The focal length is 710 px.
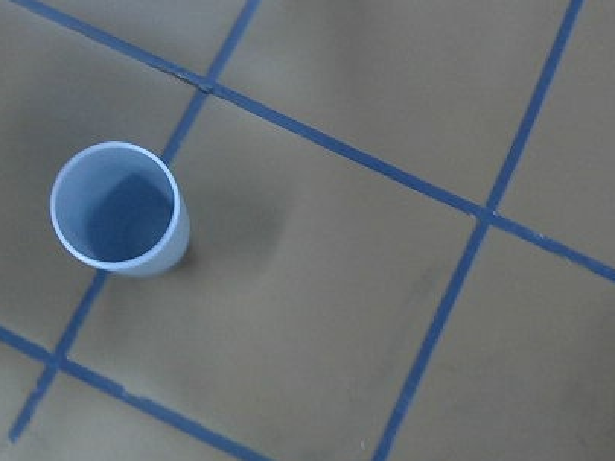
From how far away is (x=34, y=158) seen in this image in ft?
1.838

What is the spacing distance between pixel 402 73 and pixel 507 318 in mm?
211

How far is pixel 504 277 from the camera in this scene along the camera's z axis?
534 mm

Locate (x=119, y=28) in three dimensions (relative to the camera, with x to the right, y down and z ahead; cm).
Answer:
(-15.1, -16.2, 58.2)

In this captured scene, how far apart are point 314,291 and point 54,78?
267 millimetres

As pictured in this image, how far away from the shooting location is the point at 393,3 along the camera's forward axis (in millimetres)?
583

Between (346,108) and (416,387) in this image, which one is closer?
(416,387)

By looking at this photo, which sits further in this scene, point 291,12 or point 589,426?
point 291,12

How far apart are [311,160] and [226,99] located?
8.4cm

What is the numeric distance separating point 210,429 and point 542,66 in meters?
0.385

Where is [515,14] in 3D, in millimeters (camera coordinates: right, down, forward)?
(170, -177, 580)

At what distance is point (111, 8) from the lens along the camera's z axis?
0.586 m

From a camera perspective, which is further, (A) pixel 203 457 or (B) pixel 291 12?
(B) pixel 291 12

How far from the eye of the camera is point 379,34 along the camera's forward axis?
57.7 centimetres

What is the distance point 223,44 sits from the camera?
57.8 cm

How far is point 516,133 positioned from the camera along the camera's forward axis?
55.8cm

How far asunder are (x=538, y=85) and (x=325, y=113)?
6.81 inches

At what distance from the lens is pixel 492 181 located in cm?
55.0

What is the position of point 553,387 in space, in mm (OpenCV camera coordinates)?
(183, 117, 516)

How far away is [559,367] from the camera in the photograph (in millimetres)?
519

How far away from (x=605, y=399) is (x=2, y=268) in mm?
462
